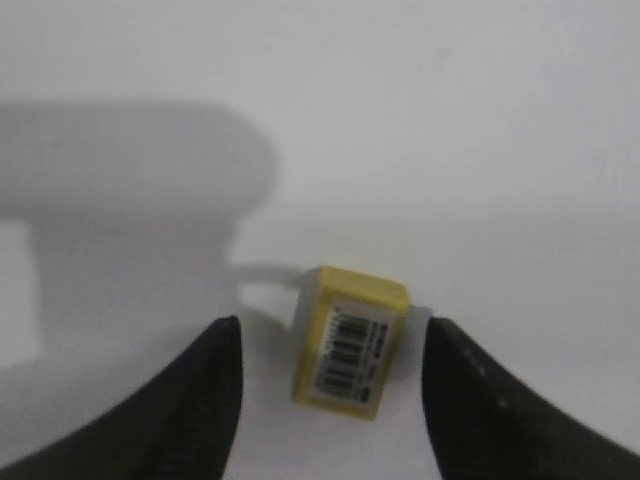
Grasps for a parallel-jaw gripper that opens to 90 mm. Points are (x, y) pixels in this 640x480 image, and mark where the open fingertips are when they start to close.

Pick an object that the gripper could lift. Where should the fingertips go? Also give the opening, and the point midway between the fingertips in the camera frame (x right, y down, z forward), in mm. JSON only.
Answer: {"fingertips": [[259, 317], [434, 357]], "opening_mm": 44, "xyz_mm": [7, 28, 120]}

